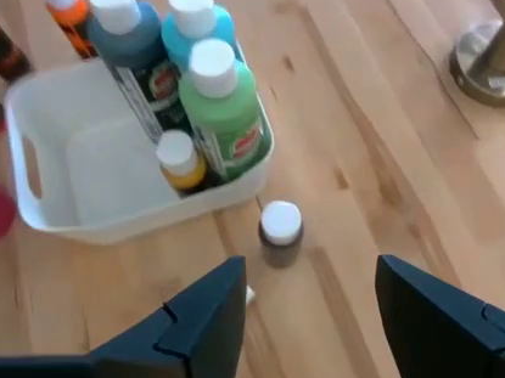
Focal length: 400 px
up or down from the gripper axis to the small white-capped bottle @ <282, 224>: down
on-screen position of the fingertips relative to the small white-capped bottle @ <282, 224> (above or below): below
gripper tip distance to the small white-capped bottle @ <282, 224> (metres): 0.157
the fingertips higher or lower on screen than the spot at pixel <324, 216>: lower
